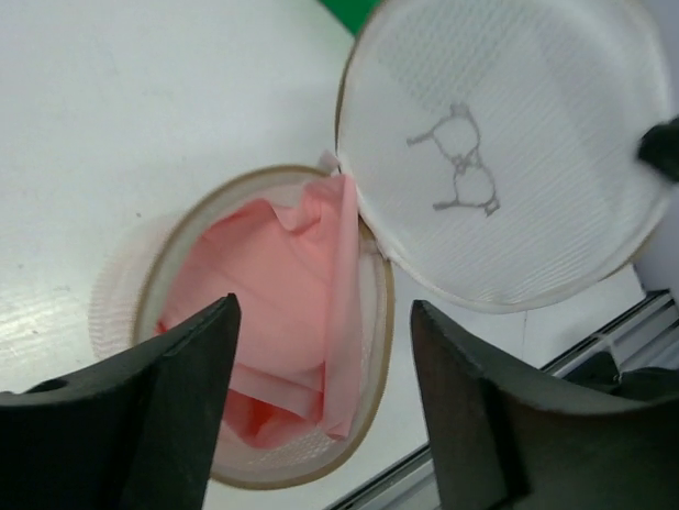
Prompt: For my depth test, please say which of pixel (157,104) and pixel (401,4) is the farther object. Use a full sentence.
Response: Between pixel (157,104) and pixel (401,4), the one lying at greater depth is pixel (157,104).

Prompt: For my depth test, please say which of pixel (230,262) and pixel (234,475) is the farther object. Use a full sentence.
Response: Between pixel (230,262) and pixel (234,475), the one lying at greater depth is pixel (230,262).

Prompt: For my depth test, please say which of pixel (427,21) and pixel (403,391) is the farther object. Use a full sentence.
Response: Between pixel (427,21) and pixel (403,391), the one lying at greater depth is pixel (403,391).

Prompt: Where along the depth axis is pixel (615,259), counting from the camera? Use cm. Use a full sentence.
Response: The z-distance from the camera to pixel (615,259) is 17.5 cm.

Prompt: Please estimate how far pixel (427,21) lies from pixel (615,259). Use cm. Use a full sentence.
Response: Pixel (427,21) and pixel (615,259) sit about 12.6 cm from each other.

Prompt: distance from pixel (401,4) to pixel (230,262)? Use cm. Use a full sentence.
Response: The estimated distance from pixel (230,262) to pixel (401,4) is 15.2 cm.

